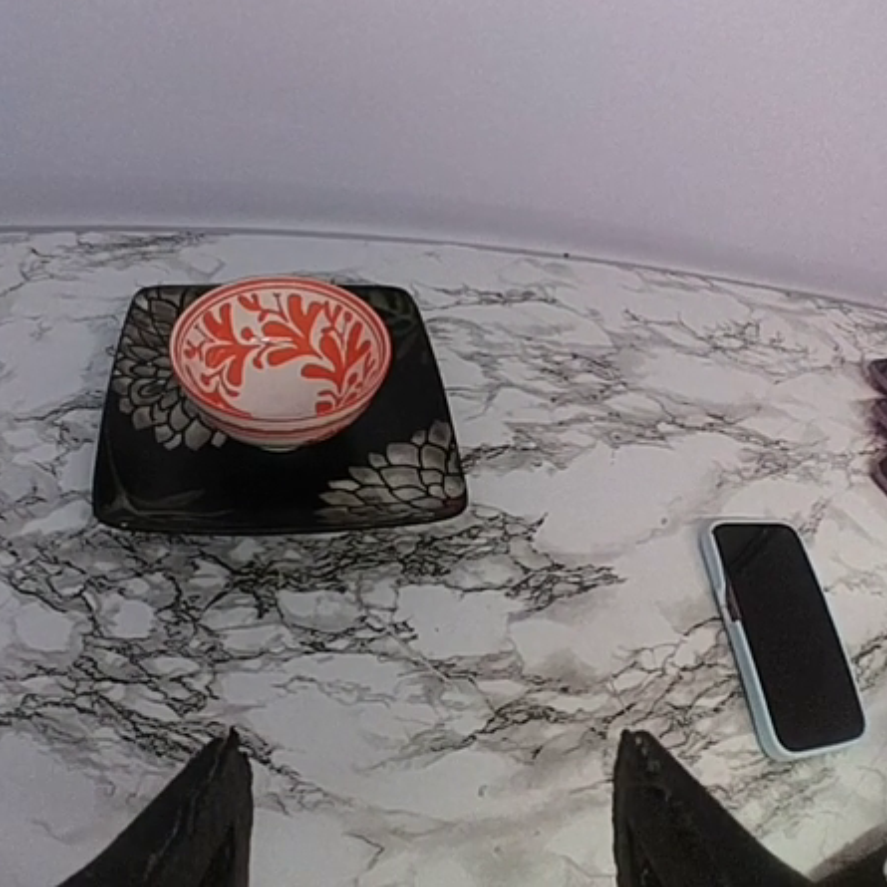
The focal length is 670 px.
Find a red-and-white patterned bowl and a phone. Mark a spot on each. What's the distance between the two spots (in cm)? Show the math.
Red-and-white patterned bowl: at (282, 357), depth: about 38.5 cm
Phone: at (786, 646), depth: about 32.2 cm
Offset across the image: about 32.6 cm
Depth offset = 38.5 - 32.2 = 6.3 cm
Distance = sqrt(offset across the image^2 + depth offset^2) = sqrt(32.6^2 + 6.3^2) = 33.2 cm
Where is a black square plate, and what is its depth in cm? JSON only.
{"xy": [170, 473], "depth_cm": 33.8}
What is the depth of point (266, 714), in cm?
27.2
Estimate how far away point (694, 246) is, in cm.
61.9
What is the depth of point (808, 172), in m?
0.564
